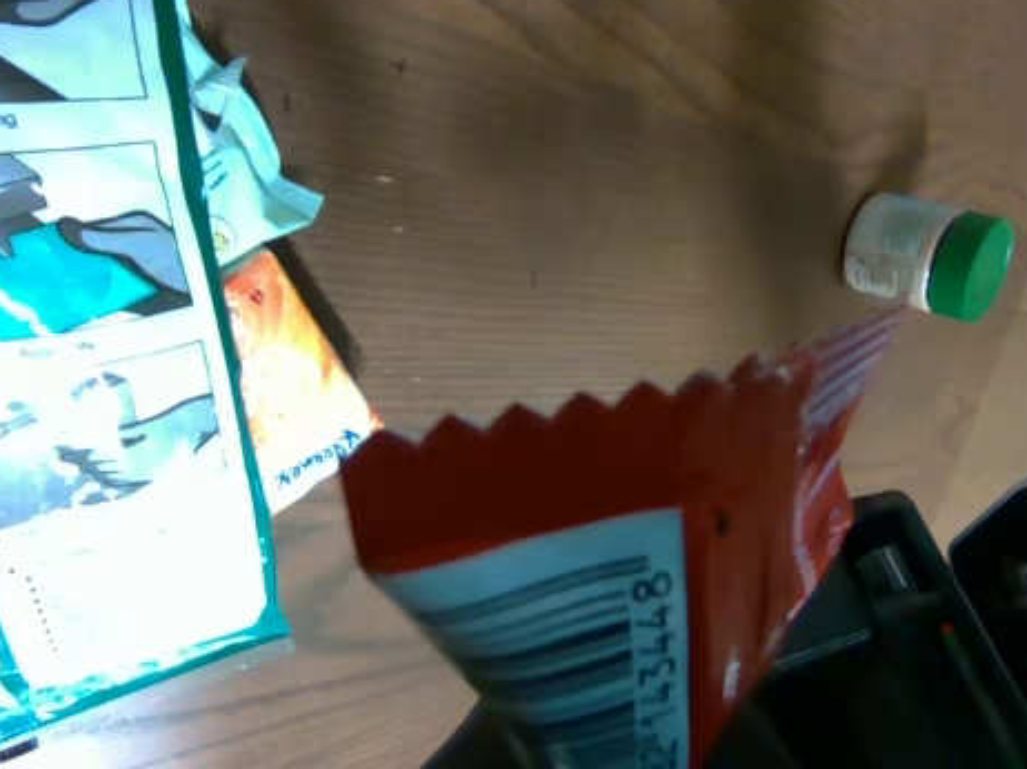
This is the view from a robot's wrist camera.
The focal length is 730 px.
The width of the bottle is 0.062 metres.
A straight line from the green cap at pixel column 976, row 245 to the red packet at pixel column 601, row 543 would be 0.438 metres long.
At its longest, the bottle measures roughly 0.099 metres.
Out of the green cap and the red packet at pixel column 601, row 543, the one further from the camera is the green cap.
